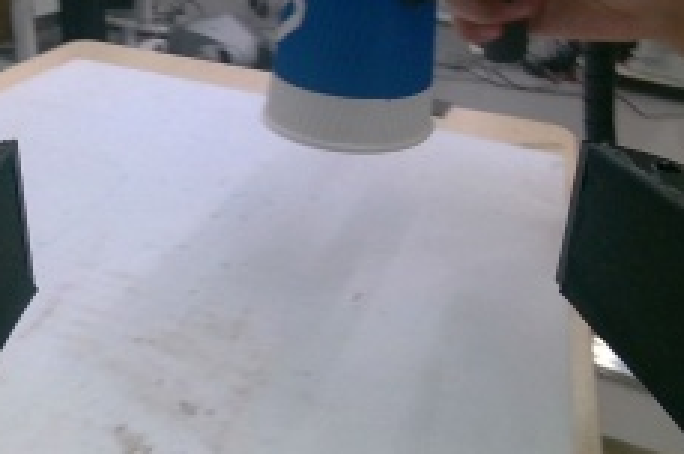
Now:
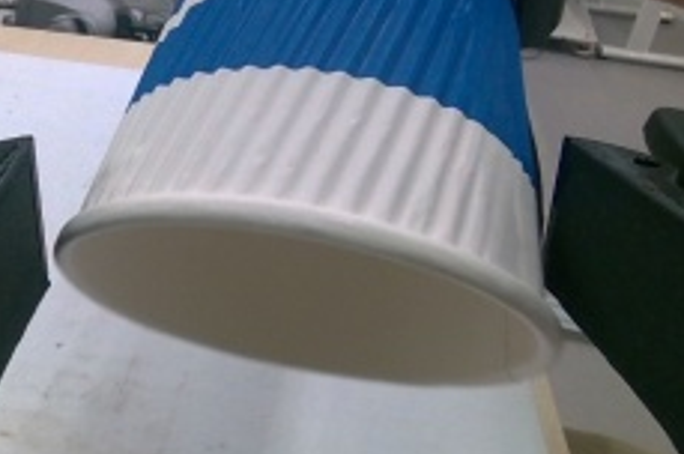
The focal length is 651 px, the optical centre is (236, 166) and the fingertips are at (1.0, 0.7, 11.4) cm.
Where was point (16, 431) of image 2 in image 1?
[159, 342]
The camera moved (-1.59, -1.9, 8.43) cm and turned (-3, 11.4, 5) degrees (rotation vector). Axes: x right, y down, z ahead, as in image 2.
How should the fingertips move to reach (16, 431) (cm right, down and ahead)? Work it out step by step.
In image 1: (159, 342)
Lens distortion: small
With the camera's turn undone = (159, 342) rotated by (3, -11.4, -5) degrees = (40, 324)
Disparity in y = 324 − 431 = -107 px
Pixels from centre = 324 − 166 = 158 px
Depth = (focal length × move down − pixels from centre × move ahead) / disparity = (651 × (-1.9) − 158 × 8.43) / (-107) = (-1236.9 − 1331.94) / (-107) = -2568.84 / (-107) = 24.0 cm
Right of the camera ≈ -8.2 cm
Down from the camera ≈ 9.9 cm
Offset = (right, down, depth) − fingertips = (-8.2, 9.9, 24.0) − (1.0, 0.7, 11.4) = (-9.2, 9.2, 12.6) cm
Would the fingertips close on that exact spot? no
